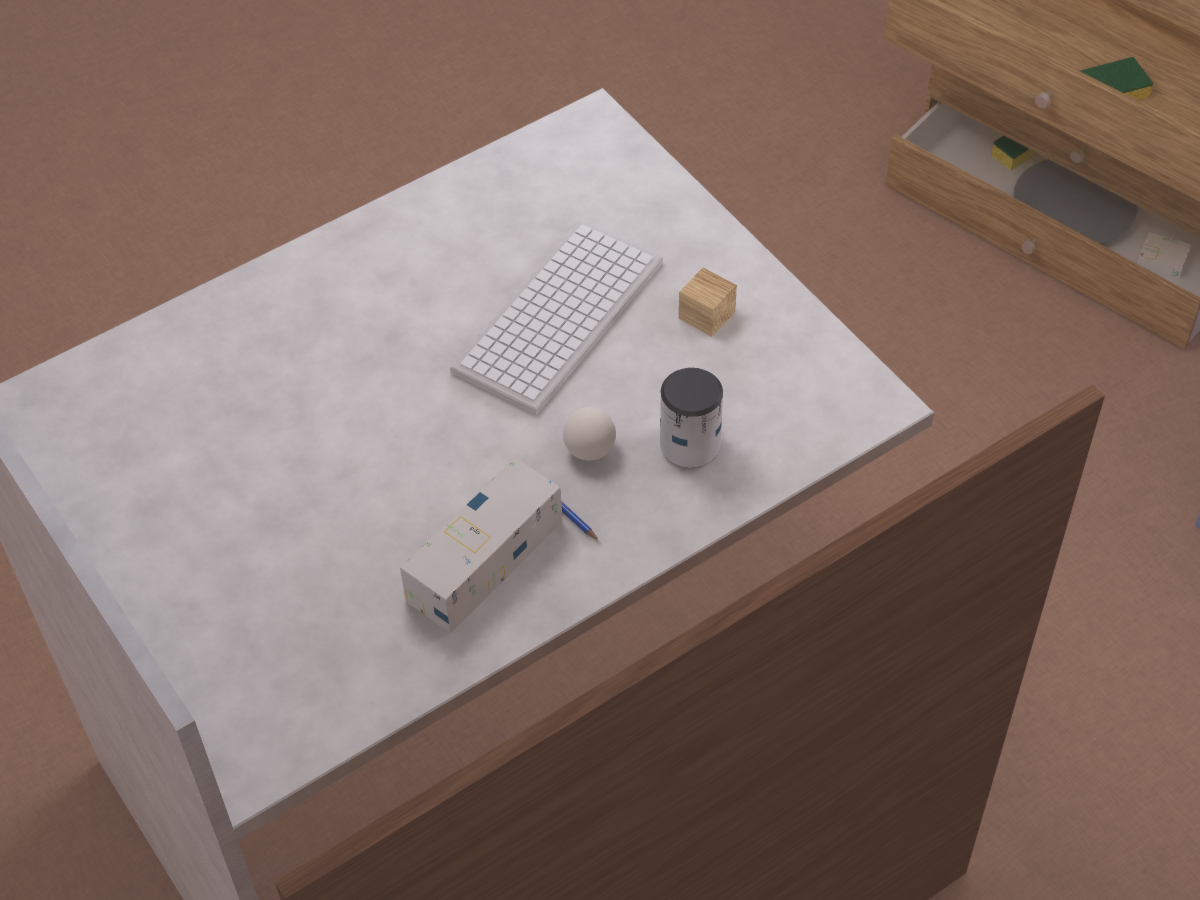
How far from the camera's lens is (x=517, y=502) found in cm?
233.6

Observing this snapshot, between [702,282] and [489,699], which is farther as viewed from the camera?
[489,699]

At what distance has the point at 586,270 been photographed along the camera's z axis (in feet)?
8.615

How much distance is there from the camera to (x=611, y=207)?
2717 millimetres

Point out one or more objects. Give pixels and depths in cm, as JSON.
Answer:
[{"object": "cube", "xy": [707, 301], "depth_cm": 254.3}, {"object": "can", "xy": [691, 417], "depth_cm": 236.6}]

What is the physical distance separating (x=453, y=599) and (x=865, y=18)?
8.001ft

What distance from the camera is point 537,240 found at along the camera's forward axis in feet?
8.802

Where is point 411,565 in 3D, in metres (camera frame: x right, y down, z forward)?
(-0.214, 0.131, 2.285)

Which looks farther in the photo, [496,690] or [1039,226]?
[1039,226]

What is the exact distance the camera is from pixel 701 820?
2.322 meters

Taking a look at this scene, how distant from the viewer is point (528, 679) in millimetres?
3348

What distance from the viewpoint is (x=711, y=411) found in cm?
236.9

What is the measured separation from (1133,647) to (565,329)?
132.1cm

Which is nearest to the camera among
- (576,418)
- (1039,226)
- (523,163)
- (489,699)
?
(576,418)

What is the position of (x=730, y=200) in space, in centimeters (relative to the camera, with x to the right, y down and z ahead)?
(25.9, -49.5, 400.5)

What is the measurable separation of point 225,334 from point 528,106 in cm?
171.5

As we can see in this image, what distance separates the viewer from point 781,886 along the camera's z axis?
104.20 inches

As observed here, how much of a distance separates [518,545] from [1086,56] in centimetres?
178.1
